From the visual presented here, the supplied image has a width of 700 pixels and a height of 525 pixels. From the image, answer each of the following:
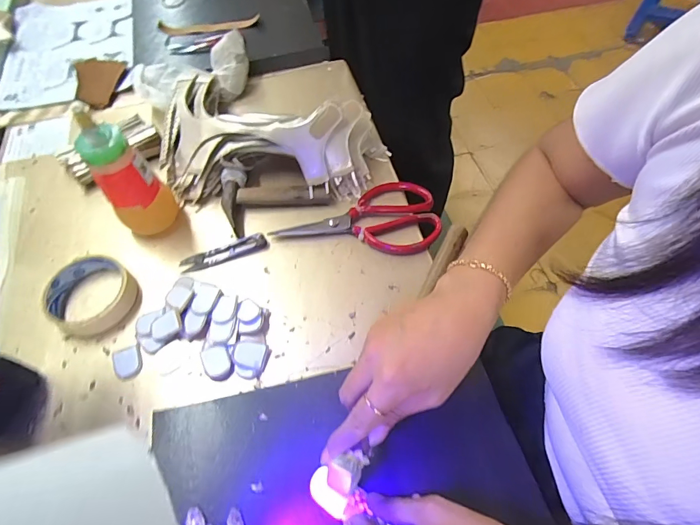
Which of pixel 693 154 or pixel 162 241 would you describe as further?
pixel 162 241

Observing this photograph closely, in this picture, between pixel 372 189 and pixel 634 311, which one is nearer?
pixel 634 311

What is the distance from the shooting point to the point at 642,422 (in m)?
0.203

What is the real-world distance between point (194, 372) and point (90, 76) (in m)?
0.532

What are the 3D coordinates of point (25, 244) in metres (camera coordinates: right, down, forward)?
(-0.390, -0.022, 0.487)

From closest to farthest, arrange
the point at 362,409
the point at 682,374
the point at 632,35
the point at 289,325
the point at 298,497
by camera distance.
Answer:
1. the point at 682,374
2. the point at 362,409
3. the point at 298,497
4. the point at 289,325
5. the point at 632,35

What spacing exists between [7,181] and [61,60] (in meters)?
0.275

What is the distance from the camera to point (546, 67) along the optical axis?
171.6 centimetres

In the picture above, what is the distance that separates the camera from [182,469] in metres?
0.336

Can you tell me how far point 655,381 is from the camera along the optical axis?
0.196m

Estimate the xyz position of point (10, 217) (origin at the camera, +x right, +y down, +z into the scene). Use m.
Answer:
(-0.426, -0.056, 0.508)

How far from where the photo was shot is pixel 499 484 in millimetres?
320

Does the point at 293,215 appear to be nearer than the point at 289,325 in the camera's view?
No

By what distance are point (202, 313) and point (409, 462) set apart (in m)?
0.245

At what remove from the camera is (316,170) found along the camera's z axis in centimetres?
48.8

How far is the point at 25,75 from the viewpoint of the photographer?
67.3 cm

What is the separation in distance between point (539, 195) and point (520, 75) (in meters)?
1.617

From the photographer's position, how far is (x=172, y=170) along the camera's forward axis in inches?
19.94

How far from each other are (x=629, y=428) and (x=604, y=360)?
0.115 ft

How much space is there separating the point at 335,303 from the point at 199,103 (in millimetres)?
332

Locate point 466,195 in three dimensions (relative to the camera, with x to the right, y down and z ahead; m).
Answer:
(0.407, -0.234, 1.411)

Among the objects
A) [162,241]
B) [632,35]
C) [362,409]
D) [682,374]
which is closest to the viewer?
[682,374]

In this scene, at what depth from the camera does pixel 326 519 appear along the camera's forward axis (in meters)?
0.318
